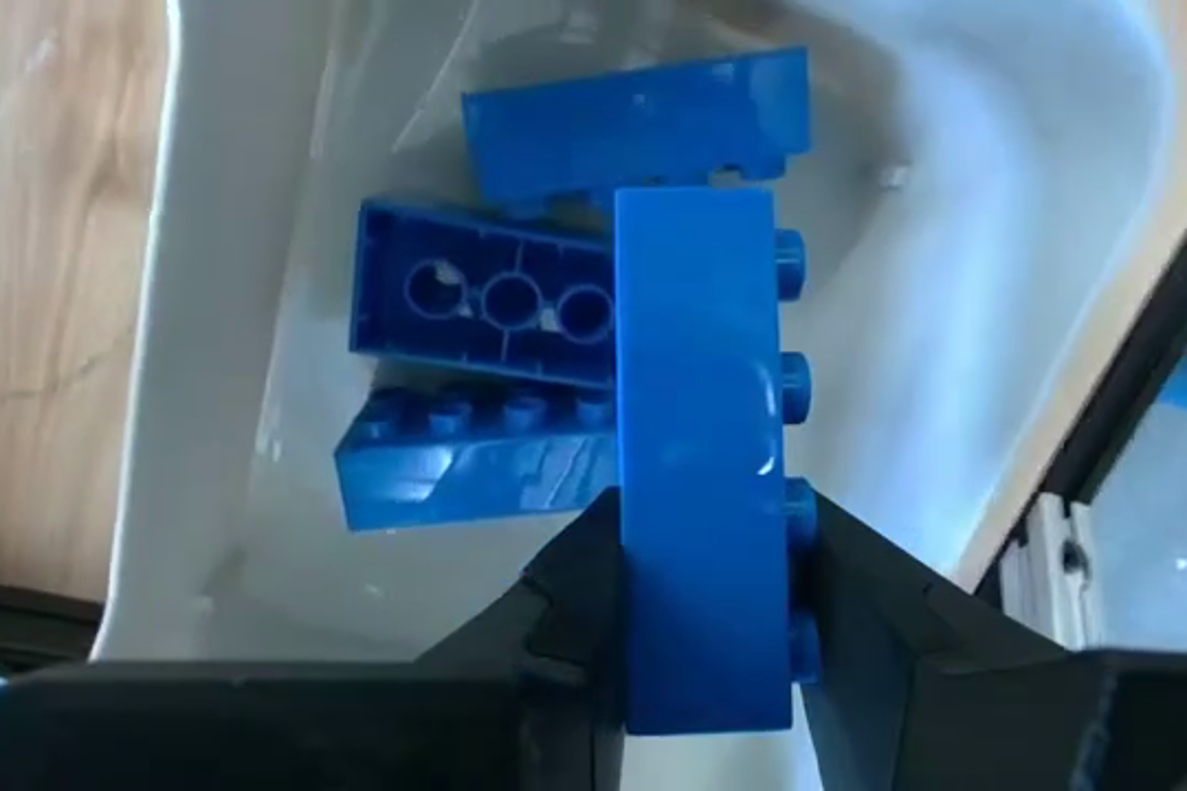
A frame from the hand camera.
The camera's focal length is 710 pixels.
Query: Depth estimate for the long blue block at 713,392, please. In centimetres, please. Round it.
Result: approximately 8 centimetres
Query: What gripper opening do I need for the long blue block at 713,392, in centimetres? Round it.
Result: approximately 2 centimetres
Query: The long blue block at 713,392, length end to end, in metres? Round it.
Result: approximately 0.06 metres
